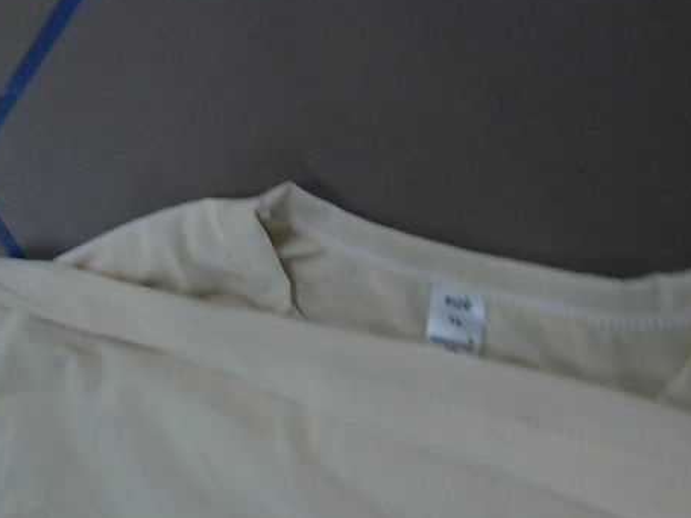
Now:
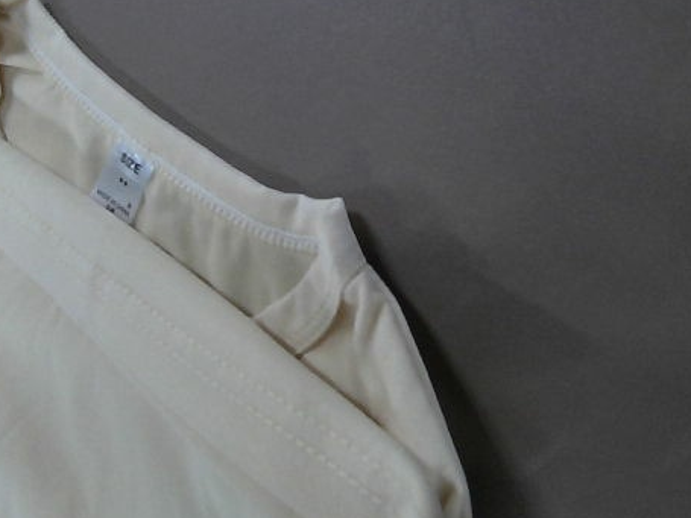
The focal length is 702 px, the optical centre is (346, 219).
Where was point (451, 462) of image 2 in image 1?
out of view
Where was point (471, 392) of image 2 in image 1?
out of view
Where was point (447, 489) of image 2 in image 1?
out of view
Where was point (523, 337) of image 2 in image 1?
out of view
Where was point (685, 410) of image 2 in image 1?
out of view
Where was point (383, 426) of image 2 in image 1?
out of view
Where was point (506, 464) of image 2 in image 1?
out of view
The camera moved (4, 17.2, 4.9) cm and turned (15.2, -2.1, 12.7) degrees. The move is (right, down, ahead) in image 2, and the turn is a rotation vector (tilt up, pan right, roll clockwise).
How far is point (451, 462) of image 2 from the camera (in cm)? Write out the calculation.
Same point in image 1: out of view, so can't triangulate
Depth ≈ 17.4 cm
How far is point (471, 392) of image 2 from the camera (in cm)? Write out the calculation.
Same point in image 1: out of view, so can't triangulate
Depth ≈ 18.8 cm
